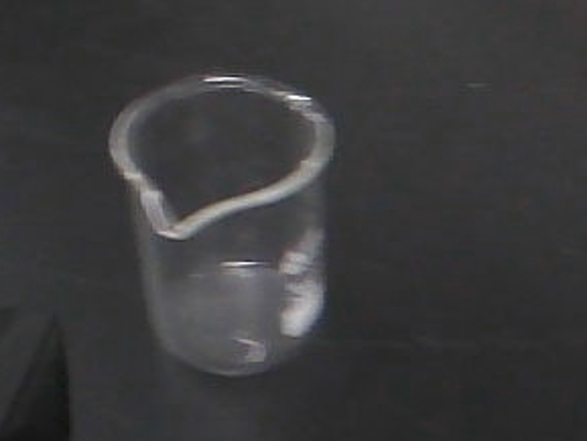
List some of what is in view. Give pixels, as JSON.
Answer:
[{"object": "clear beaker", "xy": [222, 226]}]

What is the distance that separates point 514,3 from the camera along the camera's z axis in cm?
46.9

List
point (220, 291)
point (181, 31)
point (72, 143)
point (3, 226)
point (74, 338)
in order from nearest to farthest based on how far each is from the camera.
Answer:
point (220, 291)
point (74, 338)
point (3, 226)
point (72, 143)
point (181, 31)

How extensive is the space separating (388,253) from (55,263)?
11.2cm

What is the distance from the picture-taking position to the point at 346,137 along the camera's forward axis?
0.394 meters

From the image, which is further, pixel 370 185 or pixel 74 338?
pixel 370 185

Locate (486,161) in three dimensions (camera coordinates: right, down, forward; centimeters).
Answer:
(7.4, -2.2, 38.3)

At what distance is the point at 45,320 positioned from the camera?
11.0 centimetres

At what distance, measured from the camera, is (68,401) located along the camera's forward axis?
0.392 ft

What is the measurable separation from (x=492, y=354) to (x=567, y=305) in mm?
35

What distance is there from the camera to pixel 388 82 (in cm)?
42.2

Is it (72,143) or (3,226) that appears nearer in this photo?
(3,226)

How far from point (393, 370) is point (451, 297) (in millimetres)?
37

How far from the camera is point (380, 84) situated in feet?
1.379

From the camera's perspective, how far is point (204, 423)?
29.7cm

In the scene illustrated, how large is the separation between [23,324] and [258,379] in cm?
20.4

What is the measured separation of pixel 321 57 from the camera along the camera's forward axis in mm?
434

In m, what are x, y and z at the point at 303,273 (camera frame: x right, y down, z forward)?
(0.003, 0.015, 0.289)
